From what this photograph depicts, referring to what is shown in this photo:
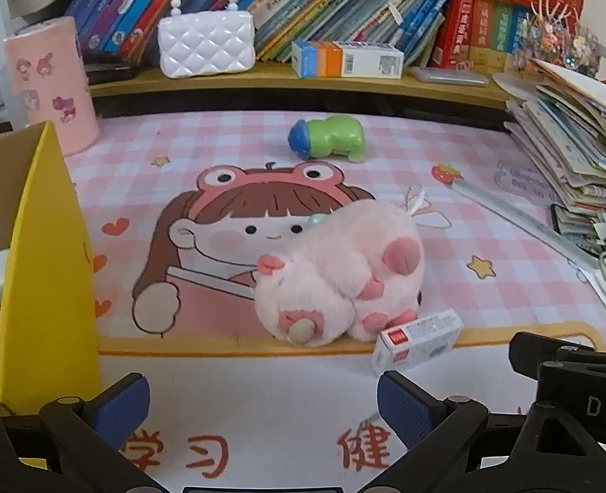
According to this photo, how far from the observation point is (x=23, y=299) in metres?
0.13

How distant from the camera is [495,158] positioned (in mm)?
471

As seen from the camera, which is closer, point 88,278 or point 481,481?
point 481,481

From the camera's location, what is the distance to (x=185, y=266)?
301 mm

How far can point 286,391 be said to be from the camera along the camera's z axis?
23.0 cm

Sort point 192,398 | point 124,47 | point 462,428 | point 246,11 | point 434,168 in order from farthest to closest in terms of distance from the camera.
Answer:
1. point 124,47
2. point 246,11
3. point 434,168
4. point 192,398
5. point 462,428

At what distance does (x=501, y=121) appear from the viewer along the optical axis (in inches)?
21.78

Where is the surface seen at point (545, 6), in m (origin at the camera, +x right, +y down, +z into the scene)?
(0.395, -0.388, 0.481)

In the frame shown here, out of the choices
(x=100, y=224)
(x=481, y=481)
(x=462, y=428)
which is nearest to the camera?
(x=481, y=481)

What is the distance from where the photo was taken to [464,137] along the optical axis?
0.51m

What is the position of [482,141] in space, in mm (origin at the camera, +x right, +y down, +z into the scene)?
(244, -145, 503)

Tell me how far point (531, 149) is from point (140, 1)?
57.3 centimetres

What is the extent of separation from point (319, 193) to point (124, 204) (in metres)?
0.18

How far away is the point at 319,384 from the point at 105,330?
14.9 centimetres

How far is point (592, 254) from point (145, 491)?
0.44 meters

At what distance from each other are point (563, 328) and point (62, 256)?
362mm

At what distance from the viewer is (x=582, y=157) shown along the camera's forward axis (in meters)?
0.35

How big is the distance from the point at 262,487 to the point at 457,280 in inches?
8.39

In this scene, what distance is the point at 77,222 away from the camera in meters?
0.26

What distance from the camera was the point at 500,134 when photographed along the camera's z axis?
20.99 inches

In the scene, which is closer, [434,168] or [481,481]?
[481,481]

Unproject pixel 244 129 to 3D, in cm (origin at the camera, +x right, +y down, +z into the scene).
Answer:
(-6.9, -14.2, 47.5)

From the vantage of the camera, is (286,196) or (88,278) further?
(286,196)
